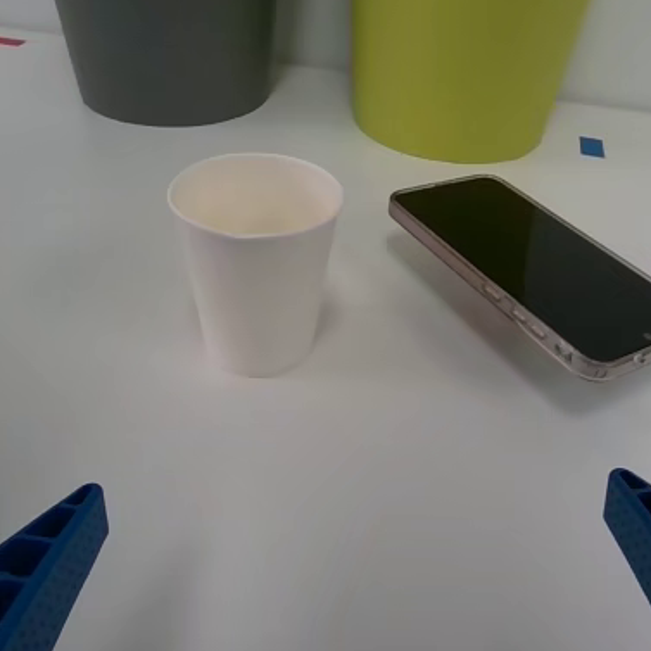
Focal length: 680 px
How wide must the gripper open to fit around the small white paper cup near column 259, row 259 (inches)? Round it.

2 inches

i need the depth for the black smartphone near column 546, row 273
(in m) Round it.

0.33 meters

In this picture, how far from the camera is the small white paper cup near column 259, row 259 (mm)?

260 millimeters

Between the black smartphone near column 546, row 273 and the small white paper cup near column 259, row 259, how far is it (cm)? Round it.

15 centimeters

